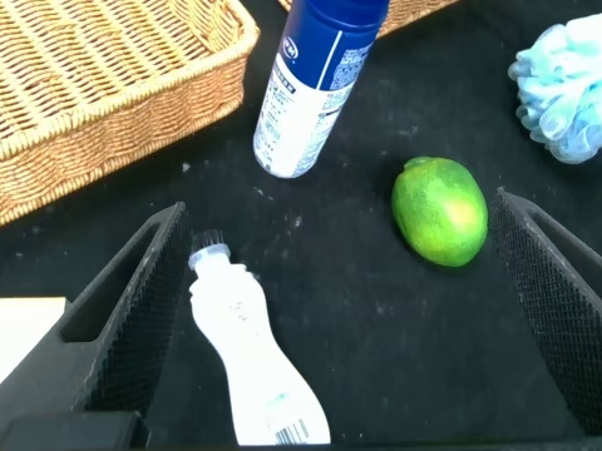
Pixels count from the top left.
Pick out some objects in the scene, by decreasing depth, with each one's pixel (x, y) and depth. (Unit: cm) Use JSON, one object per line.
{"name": "green lime", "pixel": [438, 207], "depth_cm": 27.3}
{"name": "white bottle", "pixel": [271, 404], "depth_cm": 21.4}
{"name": "blue and white can", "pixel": [324, 48], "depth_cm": 20.3}

